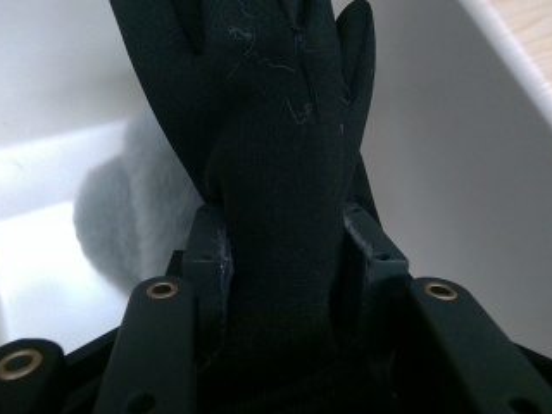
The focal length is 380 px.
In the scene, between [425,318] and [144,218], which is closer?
[425,318]

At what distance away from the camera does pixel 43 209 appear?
0.22 metres

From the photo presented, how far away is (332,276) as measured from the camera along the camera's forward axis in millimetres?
88

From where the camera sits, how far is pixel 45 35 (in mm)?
179

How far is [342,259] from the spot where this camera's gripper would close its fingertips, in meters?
0.03

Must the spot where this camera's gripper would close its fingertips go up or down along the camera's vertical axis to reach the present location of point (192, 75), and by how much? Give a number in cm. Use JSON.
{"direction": "up", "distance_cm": 3.9}

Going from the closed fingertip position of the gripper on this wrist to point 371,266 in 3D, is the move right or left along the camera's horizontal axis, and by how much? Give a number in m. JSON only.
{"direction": "right", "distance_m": 0.020}

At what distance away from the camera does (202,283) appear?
0.250ft

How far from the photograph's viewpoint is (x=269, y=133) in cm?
8.6

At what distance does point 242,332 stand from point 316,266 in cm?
2.2

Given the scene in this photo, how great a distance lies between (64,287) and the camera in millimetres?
207

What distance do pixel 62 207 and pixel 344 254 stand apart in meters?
0.20

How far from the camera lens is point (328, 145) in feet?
0.29

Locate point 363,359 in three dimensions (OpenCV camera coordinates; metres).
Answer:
(0.019, 0.034, 0.084)

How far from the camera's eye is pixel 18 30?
0.17m

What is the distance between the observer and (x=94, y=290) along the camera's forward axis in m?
0.21

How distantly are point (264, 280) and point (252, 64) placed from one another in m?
0.05

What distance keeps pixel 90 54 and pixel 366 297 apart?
0.20 meters

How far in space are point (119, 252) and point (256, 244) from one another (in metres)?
0.16

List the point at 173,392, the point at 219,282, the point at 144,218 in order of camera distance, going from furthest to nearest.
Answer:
the point at 144,218
the point at 219,282
the point at 173,392

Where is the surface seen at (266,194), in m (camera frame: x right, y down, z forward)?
(-0.002, -0.003, 0.085)

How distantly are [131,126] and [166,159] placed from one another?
0.04 metres

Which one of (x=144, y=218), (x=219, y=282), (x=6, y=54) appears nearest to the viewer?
(x=219, y=282)

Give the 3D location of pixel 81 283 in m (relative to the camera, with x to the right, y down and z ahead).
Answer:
(-0.113, 0.045, 0.209)

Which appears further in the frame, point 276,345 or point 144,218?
point 144,218

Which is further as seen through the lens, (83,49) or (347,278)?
(83,49)

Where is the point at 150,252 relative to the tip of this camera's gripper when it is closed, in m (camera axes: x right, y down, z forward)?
(-0.076, 0.020, 0.108)
